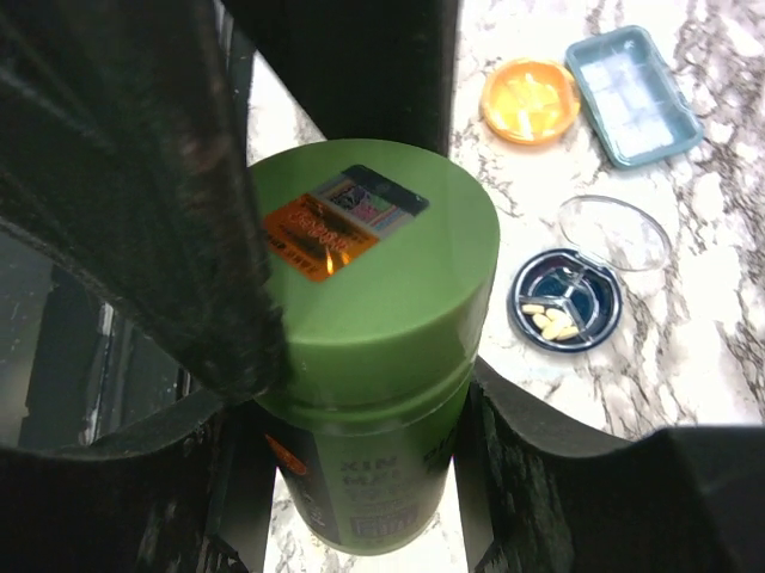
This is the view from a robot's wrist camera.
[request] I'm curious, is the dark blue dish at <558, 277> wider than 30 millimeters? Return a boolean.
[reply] true
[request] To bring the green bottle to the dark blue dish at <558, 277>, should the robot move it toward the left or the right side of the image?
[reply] right
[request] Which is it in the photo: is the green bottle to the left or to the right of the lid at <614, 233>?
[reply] left
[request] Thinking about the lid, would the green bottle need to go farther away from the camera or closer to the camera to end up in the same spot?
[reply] farther
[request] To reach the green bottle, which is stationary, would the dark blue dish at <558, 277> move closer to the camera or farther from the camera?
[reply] closer
